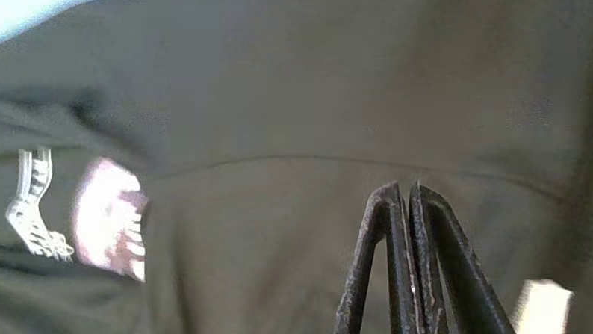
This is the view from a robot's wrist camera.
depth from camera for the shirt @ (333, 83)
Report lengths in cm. 17.1cm
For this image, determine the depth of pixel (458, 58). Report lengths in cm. 15.0cm
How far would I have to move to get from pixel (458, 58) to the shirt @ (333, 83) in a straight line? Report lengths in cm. 4.4cm
